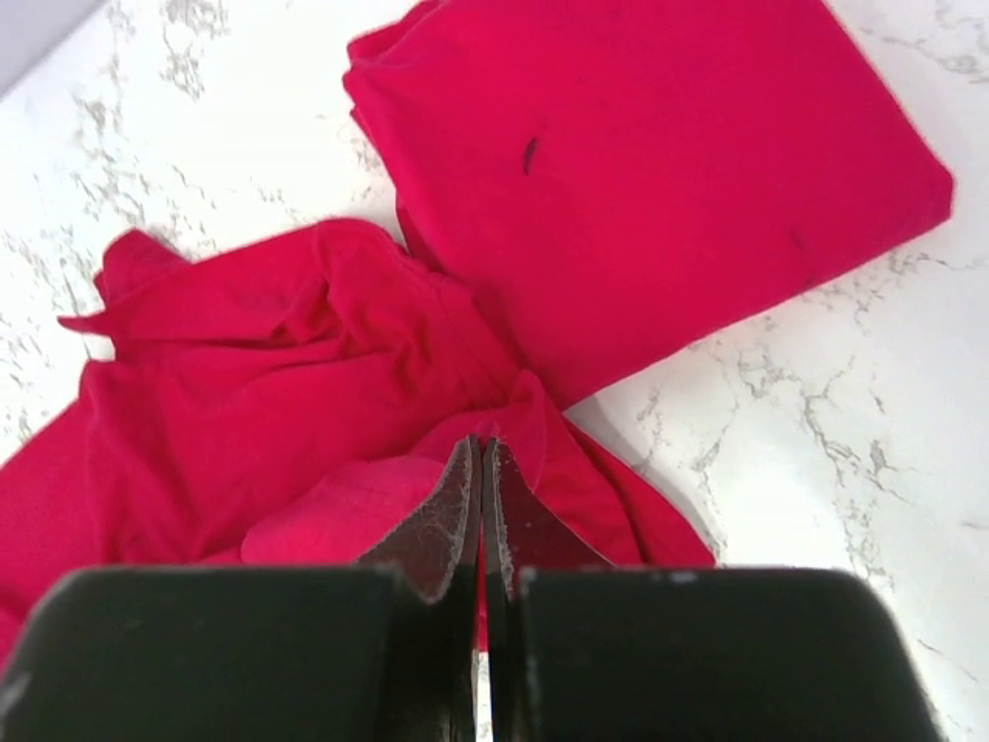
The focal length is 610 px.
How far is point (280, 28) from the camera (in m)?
0.389
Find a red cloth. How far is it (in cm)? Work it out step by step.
Pixel: (637, 170)
Edge pixels: (409, 245), (845, 36)
Size in pixels = √((845 − 409)² + (245 − 36)²) = 484 px
Physical size ≈ 20.9 cm
Depth = focal length × physical size / size in pixels = 610 × 20.9 / 484 = 26.3 cm
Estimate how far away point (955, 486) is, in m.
0.234
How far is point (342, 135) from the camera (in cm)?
35.9
